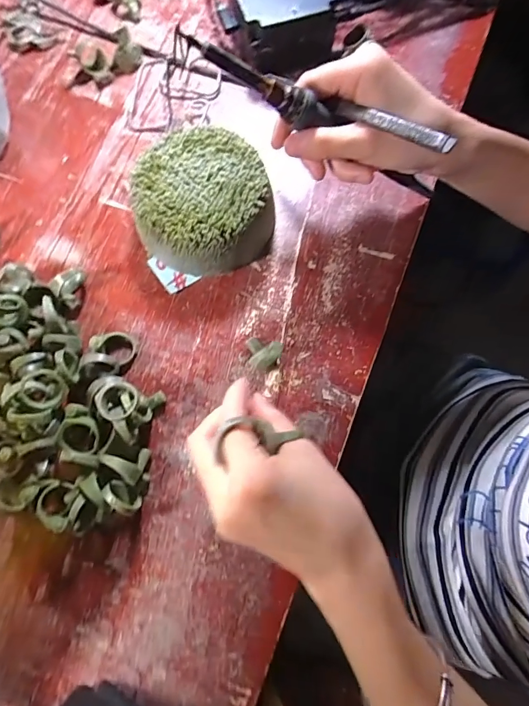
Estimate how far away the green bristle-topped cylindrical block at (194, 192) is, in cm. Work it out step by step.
Edges: (203, 125), (203, 277)
Physical span ≈ 11.7 cm
Span in pixels = 277 - 125 = 152 px
Focal length ≈ 400 px
Distance from the camera = focal length · physical span / span in pixels = 400 · 11.7 / 152 = 30.8 cm
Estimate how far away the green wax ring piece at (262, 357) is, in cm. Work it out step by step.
Edges: (246, 346), (283, 346)
Physical span ≈ 2.7 cm
Span in pixels = 283 - 246 = 37 px
Distance from the camera = focal length · physical span / span in pixels = 400 · 2.7 / 37 = 29.2 cm
